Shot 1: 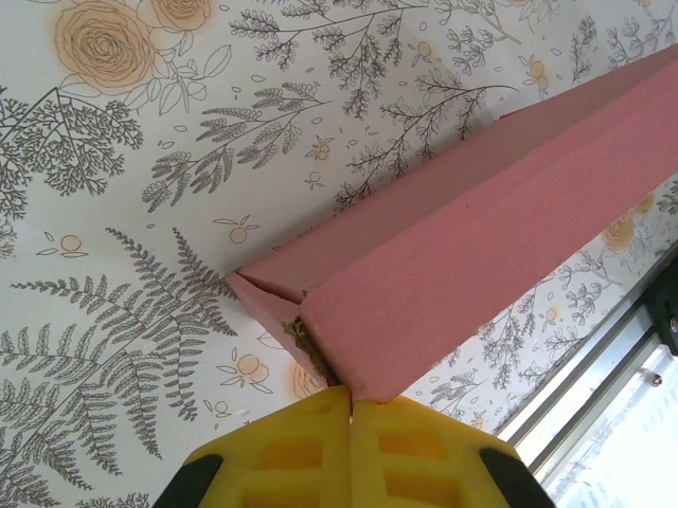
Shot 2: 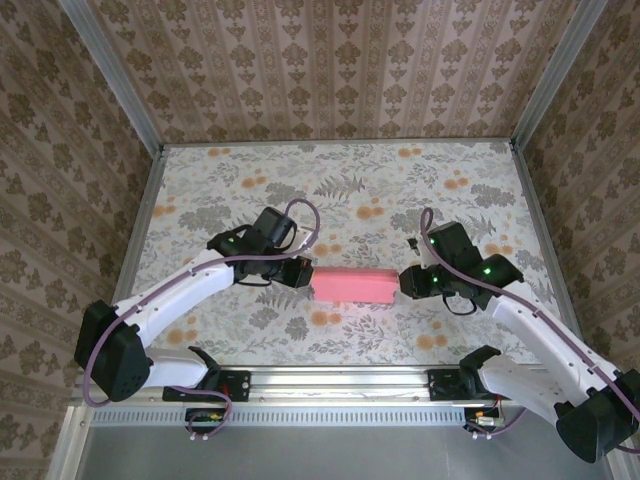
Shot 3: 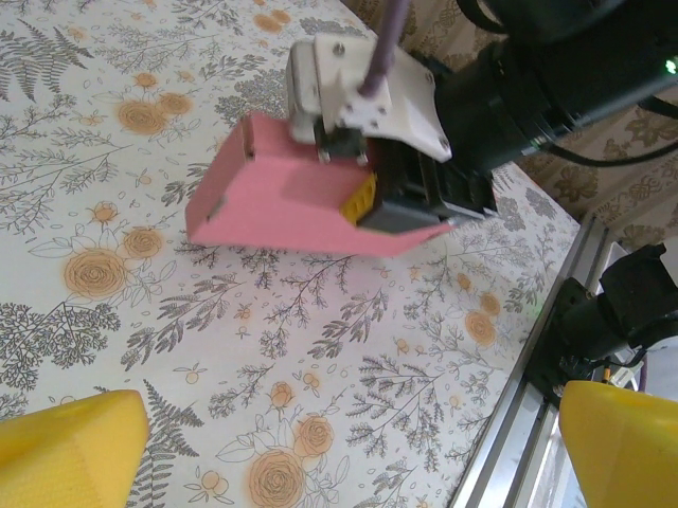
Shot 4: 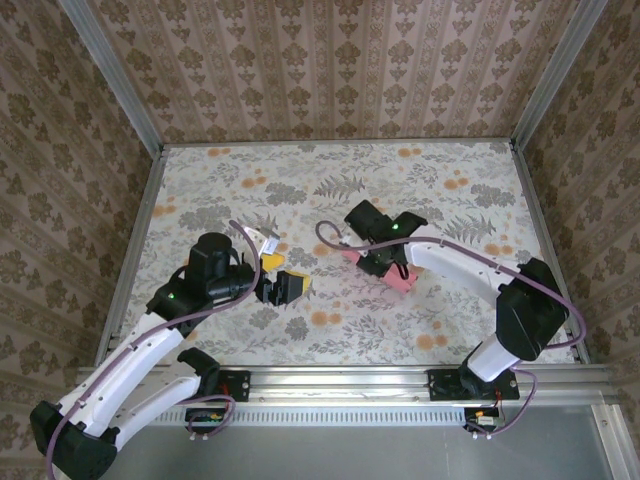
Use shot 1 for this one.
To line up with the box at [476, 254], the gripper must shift right.
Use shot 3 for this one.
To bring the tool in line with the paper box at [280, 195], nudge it left.
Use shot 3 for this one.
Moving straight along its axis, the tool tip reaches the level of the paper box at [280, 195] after seventeen centimetres.
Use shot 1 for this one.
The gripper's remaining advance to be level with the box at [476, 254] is two centimetres.
